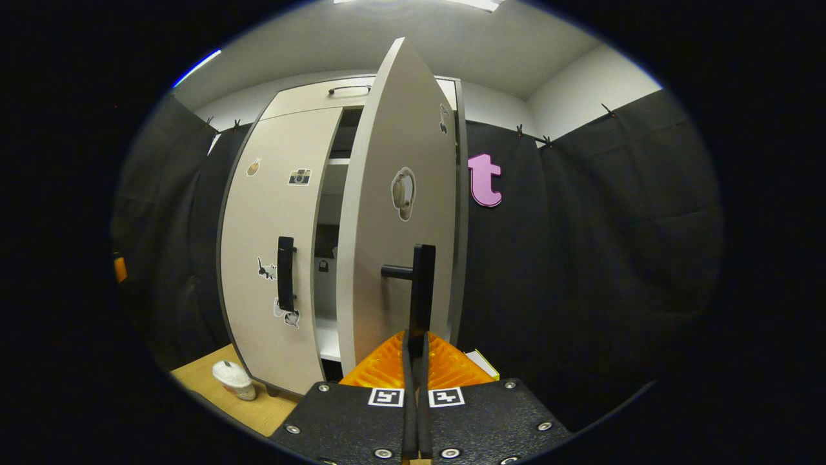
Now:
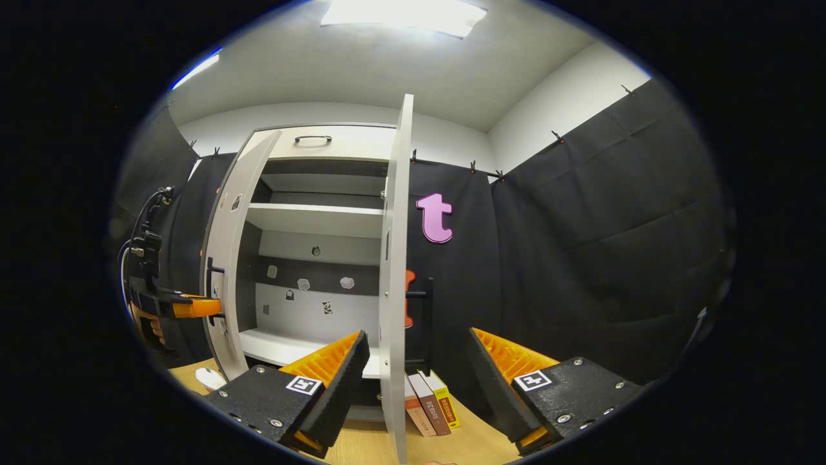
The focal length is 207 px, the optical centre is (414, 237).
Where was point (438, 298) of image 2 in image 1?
[488, 265]
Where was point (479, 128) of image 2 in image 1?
[517, 95]
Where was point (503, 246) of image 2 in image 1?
[552, 215]
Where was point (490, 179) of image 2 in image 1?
[538, 144]
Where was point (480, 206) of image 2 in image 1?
[529, 171]
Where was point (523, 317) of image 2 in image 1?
[568, 294]
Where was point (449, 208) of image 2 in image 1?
[498, 170]
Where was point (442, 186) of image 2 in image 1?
[490, 148]
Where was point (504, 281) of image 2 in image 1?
[552, 253]
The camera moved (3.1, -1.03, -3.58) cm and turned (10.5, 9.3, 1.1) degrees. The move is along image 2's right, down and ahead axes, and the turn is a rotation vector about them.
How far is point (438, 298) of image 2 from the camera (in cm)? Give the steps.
In image 1: (488, 265)
Lens distortion: too large to triangulate
Depth by eye ≈ 44.0 cm
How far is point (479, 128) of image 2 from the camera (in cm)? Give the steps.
In image 1: (517, 95)
Lens distortion: too large to triangulate
Depth by eye ≈ 123.4 cm
